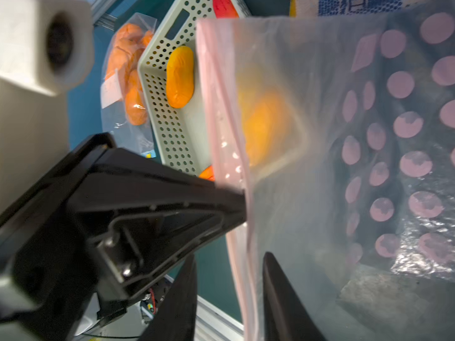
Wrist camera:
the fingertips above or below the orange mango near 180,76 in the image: below
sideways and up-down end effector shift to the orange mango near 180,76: left 9.6 cm and up 1.7 cm
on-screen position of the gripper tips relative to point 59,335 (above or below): above
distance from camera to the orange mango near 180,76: 44.1 cm
